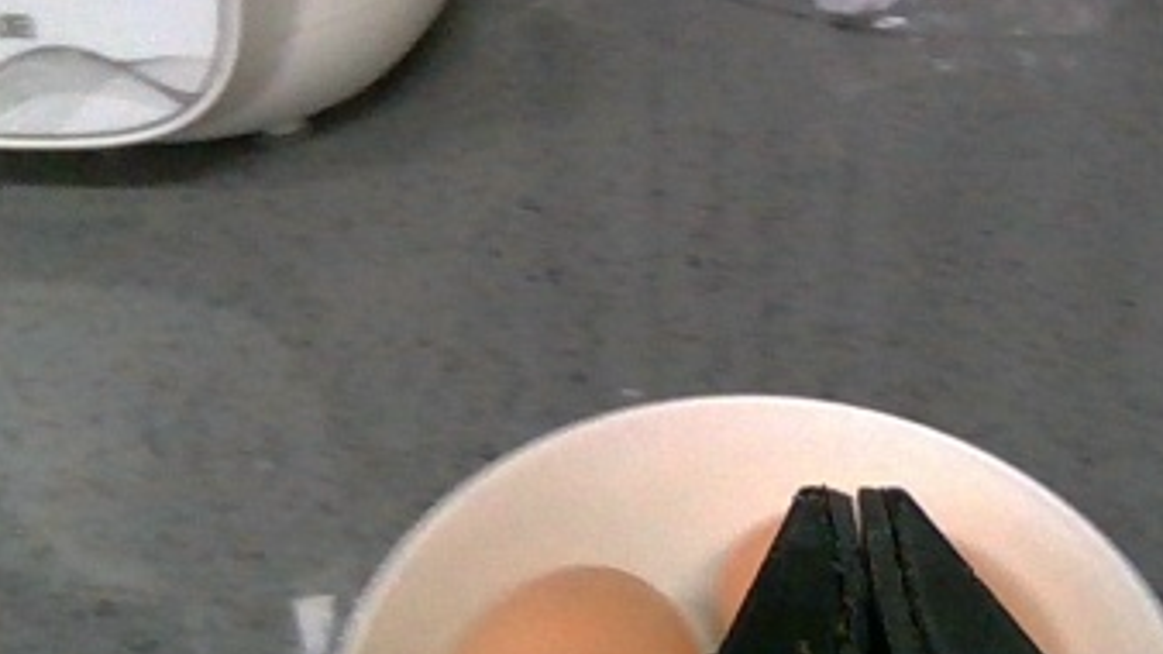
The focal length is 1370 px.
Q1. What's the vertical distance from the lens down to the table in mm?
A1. 199 mm.

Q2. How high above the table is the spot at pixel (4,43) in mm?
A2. 52 mm.

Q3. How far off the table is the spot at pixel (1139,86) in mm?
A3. 0 mm.

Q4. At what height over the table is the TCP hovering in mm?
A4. 126 mm.

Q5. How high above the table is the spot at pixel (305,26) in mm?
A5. 47 mm.

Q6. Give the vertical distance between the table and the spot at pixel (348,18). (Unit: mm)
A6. 45 mm.

